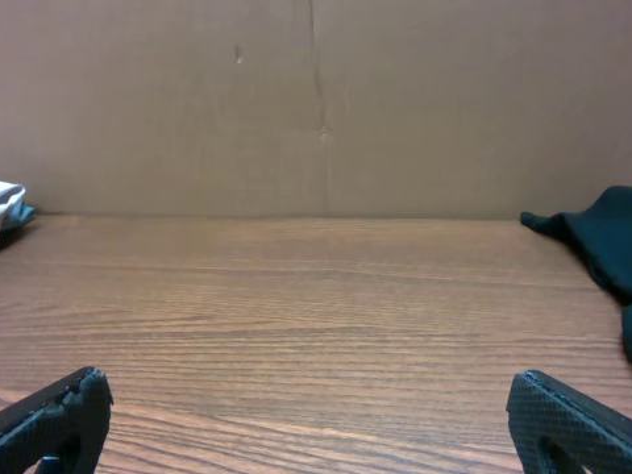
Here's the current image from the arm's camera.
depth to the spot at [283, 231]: 61.8 centimeters
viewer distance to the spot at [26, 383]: 36.7 centimeters
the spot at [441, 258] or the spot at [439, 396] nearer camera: The spot at [439, 396]
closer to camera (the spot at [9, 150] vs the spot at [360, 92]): The spot at [360, 92]
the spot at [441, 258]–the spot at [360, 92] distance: 23.5 centimeters
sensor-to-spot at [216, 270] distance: 52.6 centimeters
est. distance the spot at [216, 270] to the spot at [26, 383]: 22.4 centimeters
